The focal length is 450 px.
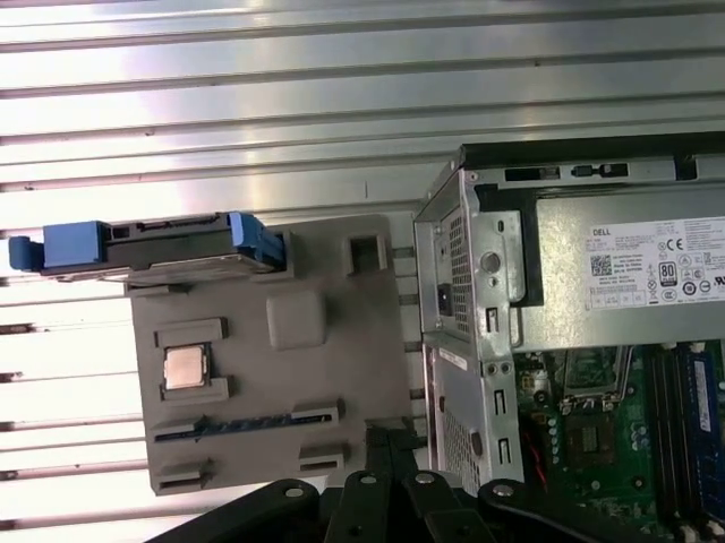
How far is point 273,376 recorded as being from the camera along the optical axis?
36.6cm

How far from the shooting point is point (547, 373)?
35.9 cm

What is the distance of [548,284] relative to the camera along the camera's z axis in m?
0.222

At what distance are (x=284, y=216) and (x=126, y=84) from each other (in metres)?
0.180

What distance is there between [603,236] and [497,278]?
0.207 ft

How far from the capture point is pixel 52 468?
1.209 feet

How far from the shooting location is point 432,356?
0.332m

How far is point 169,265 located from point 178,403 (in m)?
0.172

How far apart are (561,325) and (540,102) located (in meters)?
0.250

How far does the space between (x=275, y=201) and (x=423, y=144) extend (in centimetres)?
13.5

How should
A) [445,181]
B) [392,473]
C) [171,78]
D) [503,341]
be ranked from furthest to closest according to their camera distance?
[171,78] > [445,181] > [503,341] > [392,473]

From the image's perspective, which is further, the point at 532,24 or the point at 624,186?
the point at 532,24

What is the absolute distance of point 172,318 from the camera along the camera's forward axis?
0.365 meters

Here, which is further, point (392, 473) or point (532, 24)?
point (532, 24)

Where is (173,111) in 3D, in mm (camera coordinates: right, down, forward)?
(-160, -143, 381)

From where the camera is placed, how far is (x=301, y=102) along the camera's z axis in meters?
0.383

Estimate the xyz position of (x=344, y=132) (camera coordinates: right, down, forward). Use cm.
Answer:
(-1.3, -12.4, 38.3)

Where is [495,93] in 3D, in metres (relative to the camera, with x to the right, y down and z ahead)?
(0.117, -0.161, 0.388)

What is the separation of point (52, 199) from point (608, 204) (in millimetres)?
416

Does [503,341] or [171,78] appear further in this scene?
[171,78]

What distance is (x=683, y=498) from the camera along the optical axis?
353 mm

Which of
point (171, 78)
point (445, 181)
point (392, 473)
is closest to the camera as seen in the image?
point (392, 473)

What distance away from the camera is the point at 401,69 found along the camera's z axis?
386 mm
